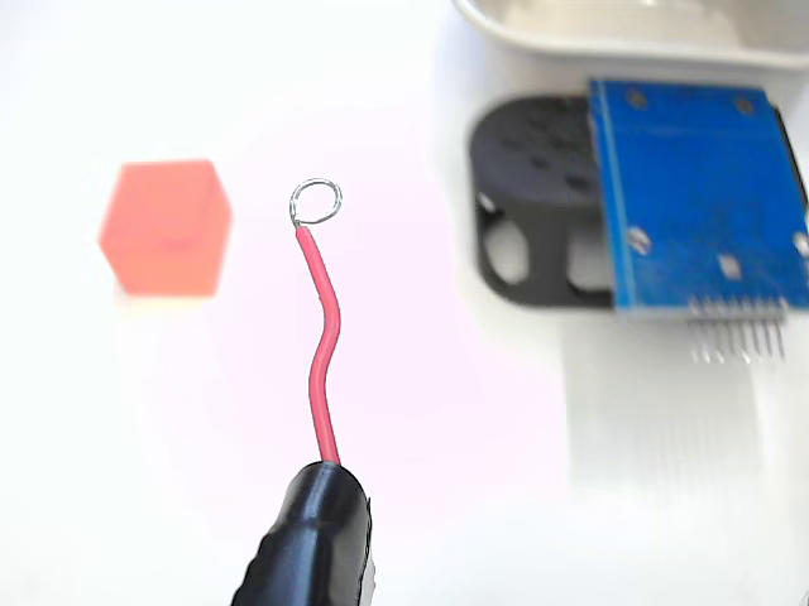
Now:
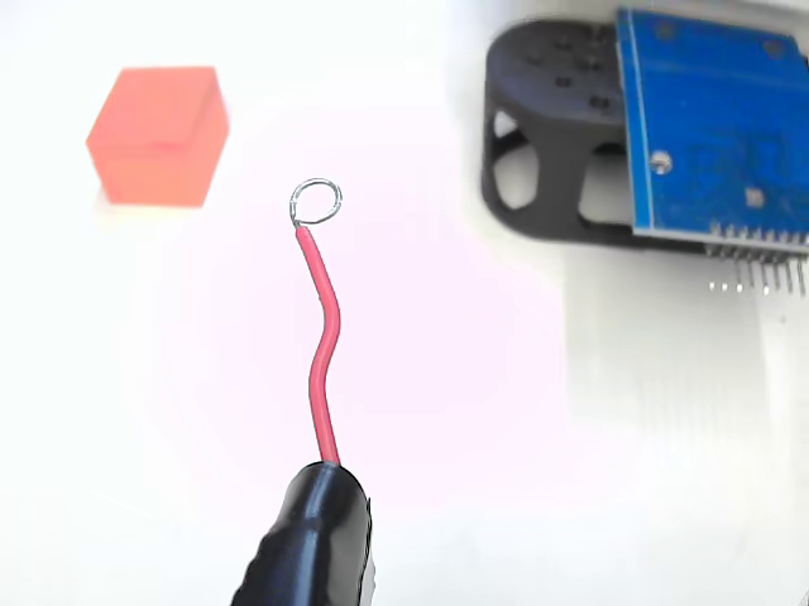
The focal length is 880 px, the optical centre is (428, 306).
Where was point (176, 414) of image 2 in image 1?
[206, 496]
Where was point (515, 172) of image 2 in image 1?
[506, 244]
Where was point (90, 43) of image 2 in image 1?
[90, 130]
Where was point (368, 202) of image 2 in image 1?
[369, 283]
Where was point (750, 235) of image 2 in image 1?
[726, 304]
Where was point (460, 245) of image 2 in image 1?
[458, 320]
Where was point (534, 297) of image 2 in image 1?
[529, 366]
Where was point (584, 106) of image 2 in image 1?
[562, 187]
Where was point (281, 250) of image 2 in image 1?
[291, 335]
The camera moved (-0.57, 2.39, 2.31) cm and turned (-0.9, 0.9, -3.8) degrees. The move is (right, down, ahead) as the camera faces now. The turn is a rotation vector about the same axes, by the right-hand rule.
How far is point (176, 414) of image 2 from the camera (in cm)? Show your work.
Same point in image 1: (206, 496)
Lens distortion: too large to triangulate
Estimated depth ≈ 29.4 cm
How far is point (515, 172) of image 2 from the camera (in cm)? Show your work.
Same point in image 1: (506, 244)
Lens distortion: small
Without the rotation = (506, 244) rotated by (0.9, -0.9, 3.8) degrees = (497, 235)
Shift in y = 235 - 172 = 63 px
Pixels from centre = 235 - 306 = -71 px
Depth = (focal length · move down - pixels from centre · move ahead) / shift = (880 · 2.39 - (-71) · 2.31) / 63 = (2103.2 - (-164.01)) / 63 = 2267.21 / 63 = 36.0 cm
